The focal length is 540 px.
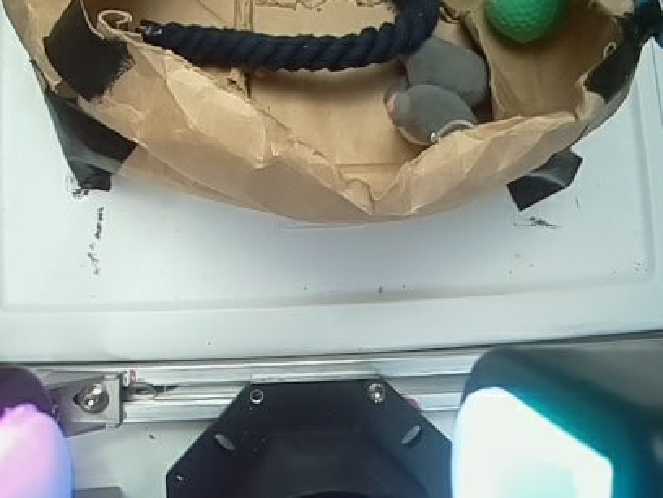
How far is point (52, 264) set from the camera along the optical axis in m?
0.274

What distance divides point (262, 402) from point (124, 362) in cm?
7.7

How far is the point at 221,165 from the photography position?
176mm

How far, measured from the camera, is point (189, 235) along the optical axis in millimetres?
283

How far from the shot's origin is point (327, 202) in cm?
17.0

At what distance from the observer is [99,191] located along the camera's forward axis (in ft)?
0.912

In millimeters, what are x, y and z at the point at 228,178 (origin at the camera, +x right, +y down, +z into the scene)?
(-35, -24, 182)

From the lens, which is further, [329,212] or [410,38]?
[410,38]

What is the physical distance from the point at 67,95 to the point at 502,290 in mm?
235

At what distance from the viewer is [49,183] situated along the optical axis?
275mm

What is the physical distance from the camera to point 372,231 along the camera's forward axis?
29.4 centimetres

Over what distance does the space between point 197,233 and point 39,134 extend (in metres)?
0.106

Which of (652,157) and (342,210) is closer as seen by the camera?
(342,210)

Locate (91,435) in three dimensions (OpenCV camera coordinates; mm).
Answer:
(-131, 105, 286)

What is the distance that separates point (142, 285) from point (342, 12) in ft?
0.608

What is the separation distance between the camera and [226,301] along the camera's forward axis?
284 mm

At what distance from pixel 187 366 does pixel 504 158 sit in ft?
0.622

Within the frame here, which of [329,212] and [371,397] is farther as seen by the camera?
[371,397]

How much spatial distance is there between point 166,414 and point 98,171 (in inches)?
5.23

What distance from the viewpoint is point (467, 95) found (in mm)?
268

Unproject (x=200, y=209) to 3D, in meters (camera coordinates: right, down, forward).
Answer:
(-0.070, -0.021, 0.284)
